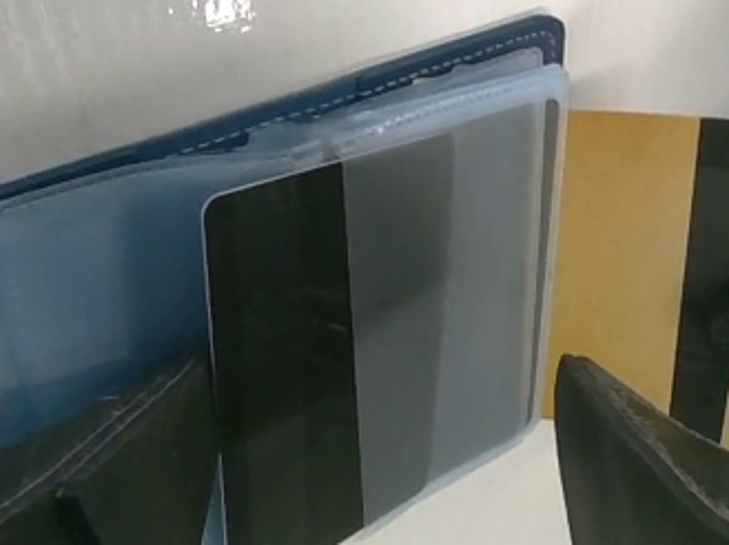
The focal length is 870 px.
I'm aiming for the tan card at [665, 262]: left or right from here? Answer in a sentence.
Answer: Measured against the claw, the tan card at [665, 262] lies right.
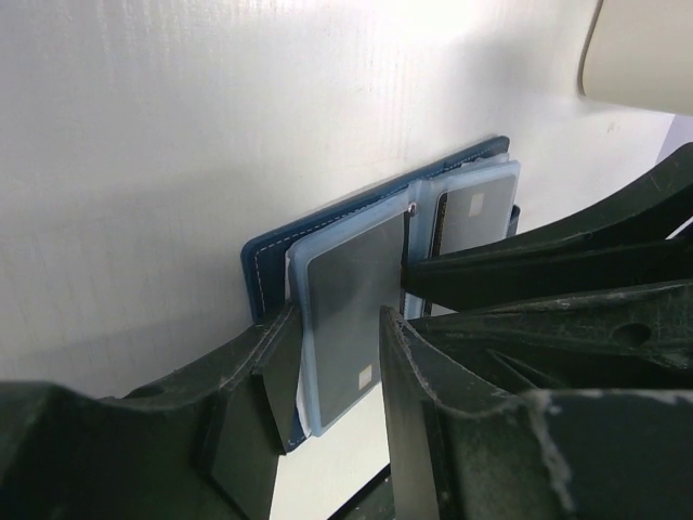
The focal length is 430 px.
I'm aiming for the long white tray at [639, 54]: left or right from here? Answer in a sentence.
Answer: Measured against the claw, the long white tray at [639, 54] lies right.
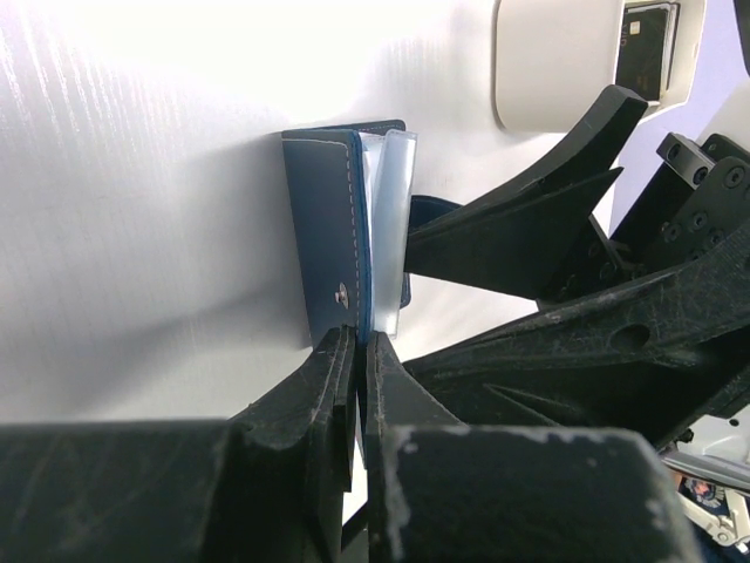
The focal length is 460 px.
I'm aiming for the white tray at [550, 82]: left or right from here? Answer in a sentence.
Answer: Measured against the claw, the white tray at [550, 82] lies right.
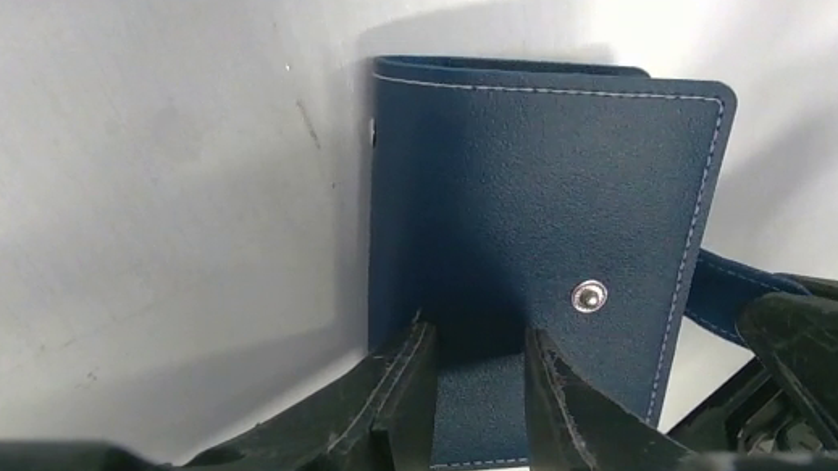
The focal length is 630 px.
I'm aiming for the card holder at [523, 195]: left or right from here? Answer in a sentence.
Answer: Measured against the claw, the card holder at [523, 195] lies right.
